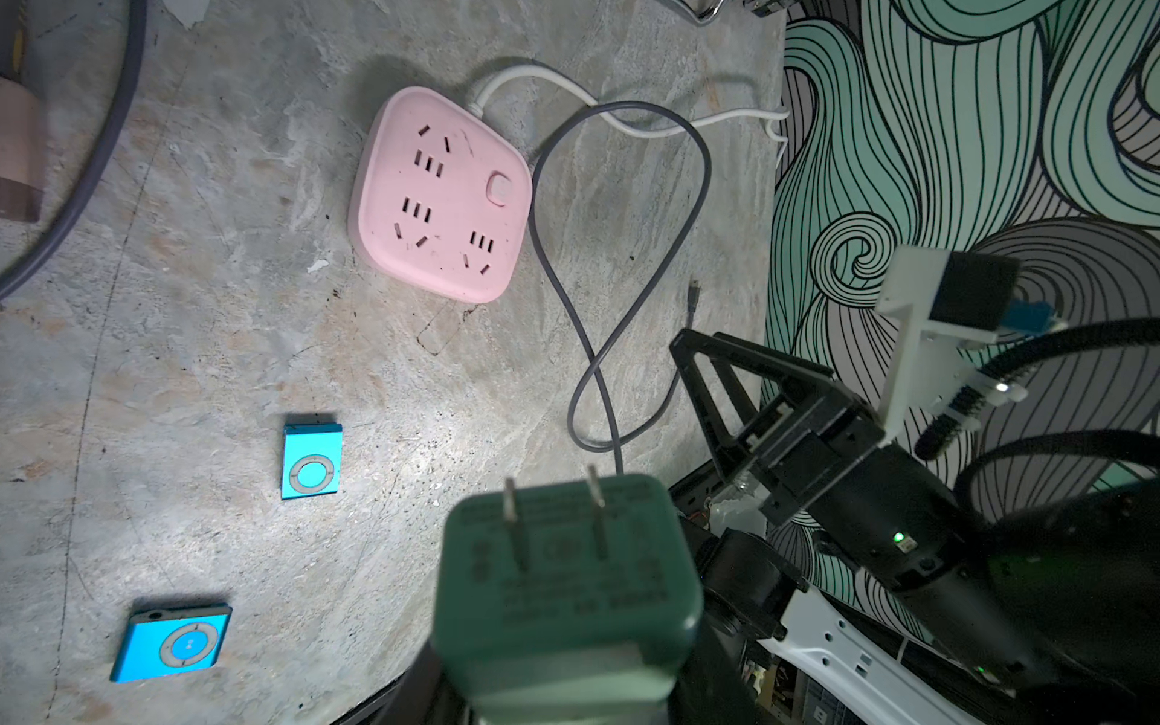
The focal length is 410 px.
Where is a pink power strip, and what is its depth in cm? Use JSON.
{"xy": [441, 202], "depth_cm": 23.5}
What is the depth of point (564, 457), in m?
0.374
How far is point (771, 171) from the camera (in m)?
0.507
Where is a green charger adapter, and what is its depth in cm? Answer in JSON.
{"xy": [570, 602], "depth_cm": 6.3}
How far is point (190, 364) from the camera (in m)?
0.203
